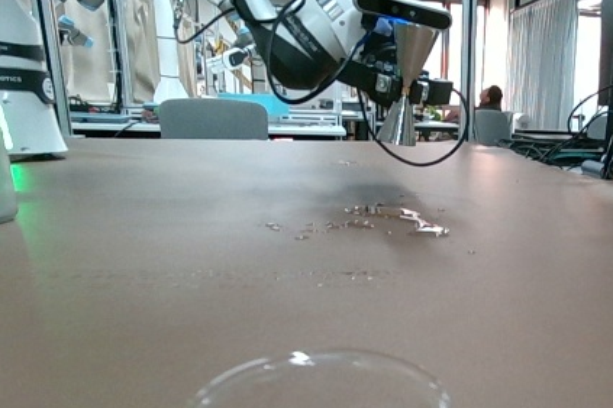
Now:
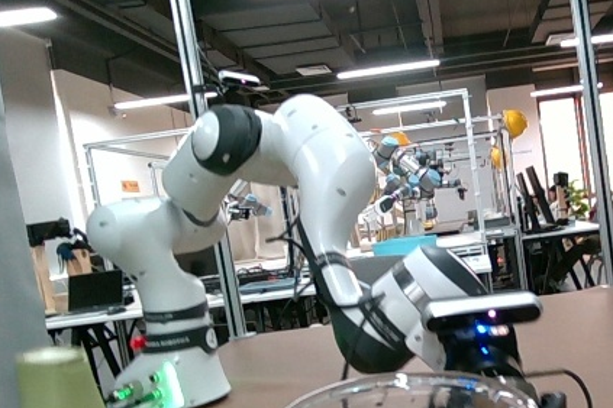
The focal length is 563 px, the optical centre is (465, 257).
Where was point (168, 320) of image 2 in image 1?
[1, 52]
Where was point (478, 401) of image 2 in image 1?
moved
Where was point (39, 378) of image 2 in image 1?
out of view
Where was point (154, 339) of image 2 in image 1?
out of view
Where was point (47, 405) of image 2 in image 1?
out of view
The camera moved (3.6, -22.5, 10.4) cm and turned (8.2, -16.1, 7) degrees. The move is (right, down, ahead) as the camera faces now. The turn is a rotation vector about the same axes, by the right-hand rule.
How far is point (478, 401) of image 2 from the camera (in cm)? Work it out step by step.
In image 1: it moved, so can't triangulate
Depth by eye ≈ 14.3 cm
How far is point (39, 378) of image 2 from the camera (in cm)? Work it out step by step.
In image 1: out of view, so can't triangulate
Depth by eye ≈ 45.6 cm
